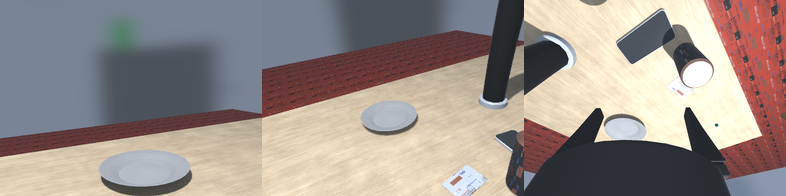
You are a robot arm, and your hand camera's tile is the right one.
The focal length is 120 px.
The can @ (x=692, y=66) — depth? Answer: about 219mm
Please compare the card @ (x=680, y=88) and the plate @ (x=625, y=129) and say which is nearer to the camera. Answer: the card
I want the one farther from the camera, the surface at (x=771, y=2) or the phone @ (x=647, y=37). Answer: the surface at (x=771, y=2)
